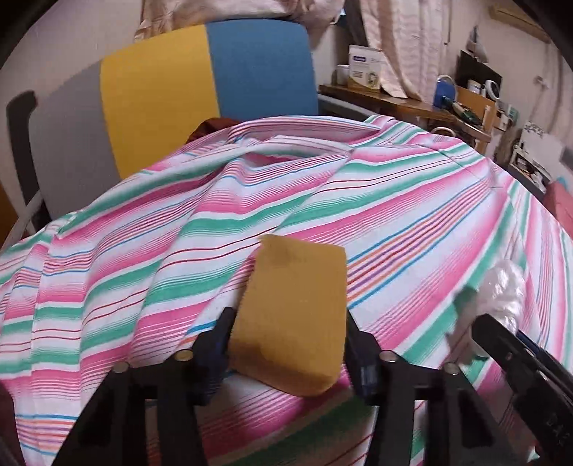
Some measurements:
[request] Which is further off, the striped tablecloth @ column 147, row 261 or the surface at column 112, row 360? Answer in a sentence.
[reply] Between the striped tablecloth @ column 147, row 261 and the surface at column 112, row 360, the one lying at greater depth is the striped tablecloth @ column 147, row 261.
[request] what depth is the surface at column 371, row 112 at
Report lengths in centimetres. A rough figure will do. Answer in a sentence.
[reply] The range from the camera to the surface at column 371, row 112 is 59 centimetres.
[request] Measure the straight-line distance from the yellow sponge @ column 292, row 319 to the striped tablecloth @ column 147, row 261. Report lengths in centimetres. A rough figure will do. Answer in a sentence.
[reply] The distance from the yellow sponge @ column 292, row 319 to the striped tablecloth @ column 147, row 261 is 13 centimetres.
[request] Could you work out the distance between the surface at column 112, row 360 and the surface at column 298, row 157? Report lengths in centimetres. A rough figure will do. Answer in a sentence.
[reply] A straight line from the surface at column 112, row 360 to the surface at column 298, row 157 would be 30 centimetres long.
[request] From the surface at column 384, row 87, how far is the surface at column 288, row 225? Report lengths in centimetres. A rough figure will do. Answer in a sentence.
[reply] The vector from the surface at column 384, row 87 to the surface at column 288, row 225 has a length of 107 centimetres.
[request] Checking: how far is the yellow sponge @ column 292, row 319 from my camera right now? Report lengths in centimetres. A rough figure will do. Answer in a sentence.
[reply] Measured from the camera, the yellow sponge @ column 292, row 319 is 9 centimetres away.
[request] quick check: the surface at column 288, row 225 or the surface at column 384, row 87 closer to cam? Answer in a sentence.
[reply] The surface at column 288, row 225 and the surface at column 384, row 87 differ in depth, and the closer of them is the surface at column 288, row 225.
